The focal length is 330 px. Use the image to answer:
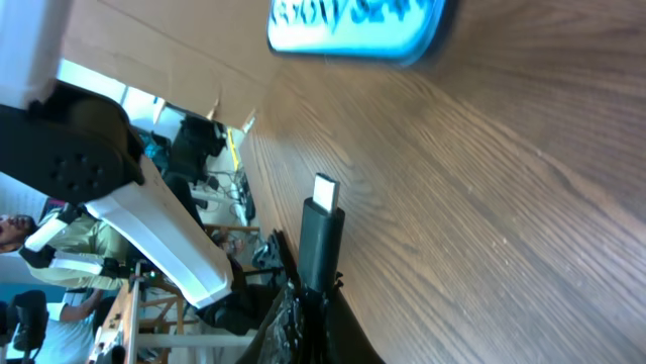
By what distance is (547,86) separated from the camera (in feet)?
1.041

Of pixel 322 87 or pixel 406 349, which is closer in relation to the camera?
pixel 406 349

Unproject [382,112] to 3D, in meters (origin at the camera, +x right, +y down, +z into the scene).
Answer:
(0.094, -0.103, 0.499)

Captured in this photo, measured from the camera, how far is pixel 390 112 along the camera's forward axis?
485 mm

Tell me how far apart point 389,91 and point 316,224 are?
0.459m

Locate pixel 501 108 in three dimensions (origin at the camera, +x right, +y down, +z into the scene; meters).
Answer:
(0.194, -0.077, 0.349)

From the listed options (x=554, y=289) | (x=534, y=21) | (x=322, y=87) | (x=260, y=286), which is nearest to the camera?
(x=554, y=289)

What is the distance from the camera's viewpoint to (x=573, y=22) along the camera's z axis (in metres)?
0.314

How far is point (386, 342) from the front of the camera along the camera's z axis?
38.2cm

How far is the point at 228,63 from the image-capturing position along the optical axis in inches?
31.44

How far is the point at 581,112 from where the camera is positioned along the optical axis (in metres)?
0.288

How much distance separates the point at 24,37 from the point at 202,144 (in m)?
3.371

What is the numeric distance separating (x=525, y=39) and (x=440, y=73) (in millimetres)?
102

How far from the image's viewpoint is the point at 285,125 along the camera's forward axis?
2.452 feet

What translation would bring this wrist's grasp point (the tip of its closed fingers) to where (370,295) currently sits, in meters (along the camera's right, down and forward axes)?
(0.065, 0.113, 0.324)

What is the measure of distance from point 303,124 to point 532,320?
517mm

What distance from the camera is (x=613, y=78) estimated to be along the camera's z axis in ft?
0.908

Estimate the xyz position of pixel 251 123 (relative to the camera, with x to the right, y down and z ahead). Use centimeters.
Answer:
(-19.2, -15.8, 92.1)

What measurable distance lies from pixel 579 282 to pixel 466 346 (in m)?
0.115

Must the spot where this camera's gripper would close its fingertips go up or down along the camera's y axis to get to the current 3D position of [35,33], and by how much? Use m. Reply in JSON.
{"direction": "up", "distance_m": 0.131}

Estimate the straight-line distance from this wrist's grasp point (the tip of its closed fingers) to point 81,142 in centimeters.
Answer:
24.1

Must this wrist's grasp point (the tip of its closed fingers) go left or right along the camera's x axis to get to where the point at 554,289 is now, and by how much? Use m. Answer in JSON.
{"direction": "right", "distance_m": 0.194}

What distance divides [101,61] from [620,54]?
33.94 inches

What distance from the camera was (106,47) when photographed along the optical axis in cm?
69.3

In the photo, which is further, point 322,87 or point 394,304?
point 322,87

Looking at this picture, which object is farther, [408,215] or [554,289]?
[408,215]

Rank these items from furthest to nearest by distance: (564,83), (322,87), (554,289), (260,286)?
(322,87)
(260,286)
(564,83)
(554,289)
